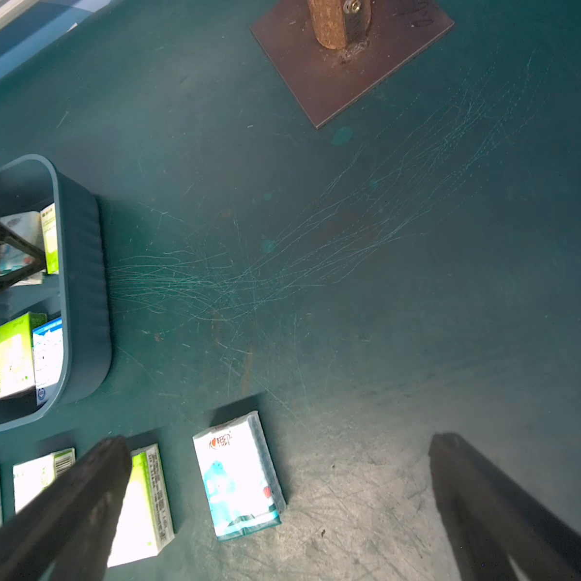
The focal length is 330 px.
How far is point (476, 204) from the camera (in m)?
0.262
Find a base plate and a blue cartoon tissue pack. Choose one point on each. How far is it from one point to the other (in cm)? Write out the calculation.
Base plate: at (328, 77), depth: about 32.1 cm
Blue cartoon tissue pack: at (235, 465), depth: about 25.8 cm
Gap across the image: about 33.2 cm
Depth gap = 32.1 - 25.8 = 6.3 cm
Straight-line distance = sqrt(gap across the image^2 + depth gap^2) = sqrt(33.2^2 + 6.3^2) = 33.8 cm
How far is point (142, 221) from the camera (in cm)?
36.1
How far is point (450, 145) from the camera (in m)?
0.276
